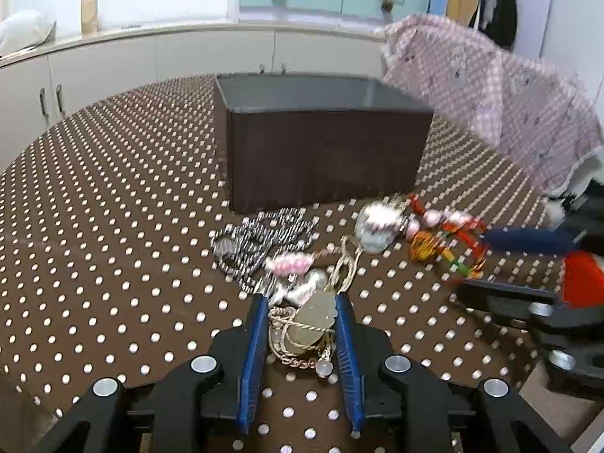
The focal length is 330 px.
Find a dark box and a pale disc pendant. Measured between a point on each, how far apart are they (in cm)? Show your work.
Dark box: pixel (297, 141), depth ≈ 18.4 cm
Pale disc pendant: pixel (318, 313), depth ≈ 12.3 cm
Offset across the image ≈ 8.2 cm
Depth offset = 18.4 − 12.3 = 6.1 cm
Distance = √(offset across the image² + depth offset²) = √(8.2² + 6.1²) = 10.2 cm
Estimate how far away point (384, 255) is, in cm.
19.1
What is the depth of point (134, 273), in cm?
15.2
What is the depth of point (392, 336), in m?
0.14
